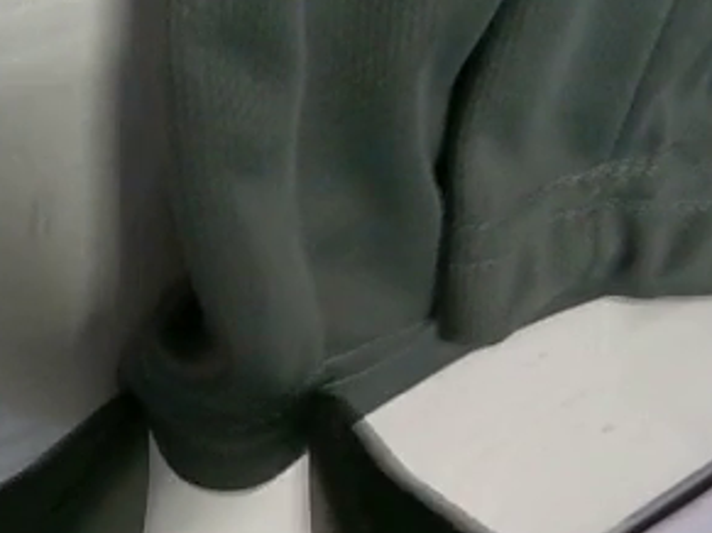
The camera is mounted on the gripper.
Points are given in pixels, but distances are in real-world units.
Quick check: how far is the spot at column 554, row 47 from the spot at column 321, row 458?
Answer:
7.4 cm
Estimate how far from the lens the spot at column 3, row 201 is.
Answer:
11.2 cm
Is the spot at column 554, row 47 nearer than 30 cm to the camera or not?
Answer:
Yes
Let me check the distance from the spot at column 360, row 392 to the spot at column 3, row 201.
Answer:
8.4 cm
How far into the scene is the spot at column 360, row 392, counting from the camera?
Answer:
17.7 cm
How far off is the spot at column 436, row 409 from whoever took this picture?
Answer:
20.2 cm
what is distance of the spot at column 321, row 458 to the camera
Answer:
11.4 cm
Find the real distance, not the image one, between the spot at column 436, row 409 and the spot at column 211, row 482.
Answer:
6.6 cm
